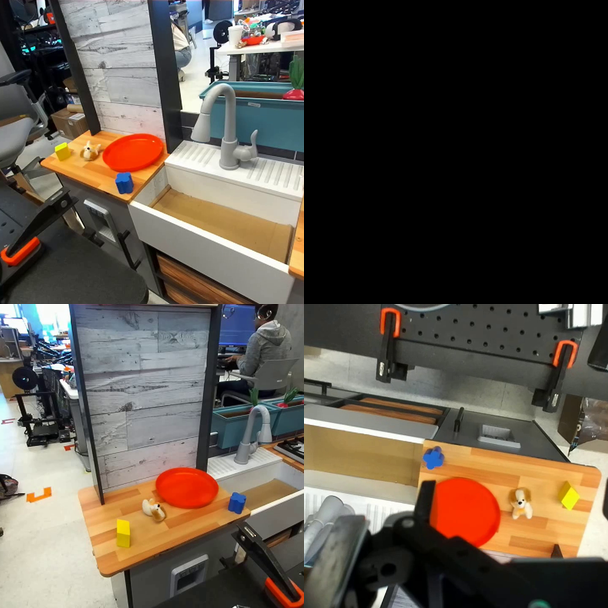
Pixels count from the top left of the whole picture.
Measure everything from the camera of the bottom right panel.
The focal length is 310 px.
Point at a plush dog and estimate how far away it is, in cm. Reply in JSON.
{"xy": [521, 502], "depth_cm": 66.9}
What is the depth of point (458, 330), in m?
0.500
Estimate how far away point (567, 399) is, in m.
1.184
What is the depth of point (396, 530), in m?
0.111
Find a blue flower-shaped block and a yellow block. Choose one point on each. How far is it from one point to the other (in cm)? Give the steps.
Blue flower-shaped block: pixel (433, 458), depth ≈ 64.8 cm
Yellow block: pixel (568, 496), depth ≈ 64.7 cm
Gap in the image plane ≈ 29.4 cm
Depth gap = 64.8 - 64.7 = 0.1 cm
Distance = sqrt(gap in the image plane^2 + depth gap^2) = sqrt(29.4^2 + 0.1^2) = 29.4 cm
